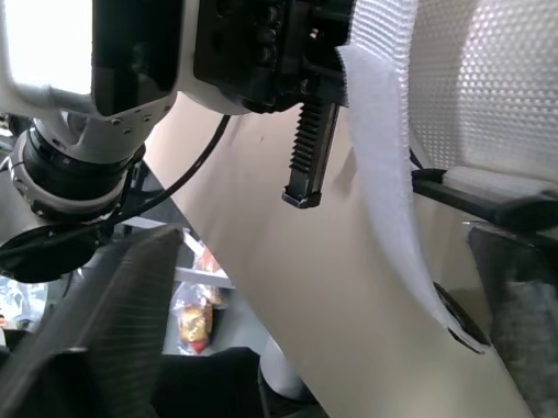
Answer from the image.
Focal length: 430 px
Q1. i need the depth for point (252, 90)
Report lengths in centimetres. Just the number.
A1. 12.2

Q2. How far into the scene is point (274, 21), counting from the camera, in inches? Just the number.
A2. 4.5

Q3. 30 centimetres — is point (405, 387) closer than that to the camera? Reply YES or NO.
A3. YES.

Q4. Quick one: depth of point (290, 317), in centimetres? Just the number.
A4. 19.5

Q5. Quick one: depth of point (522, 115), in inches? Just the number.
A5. 3.3

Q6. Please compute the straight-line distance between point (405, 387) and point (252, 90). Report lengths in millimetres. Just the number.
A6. 104

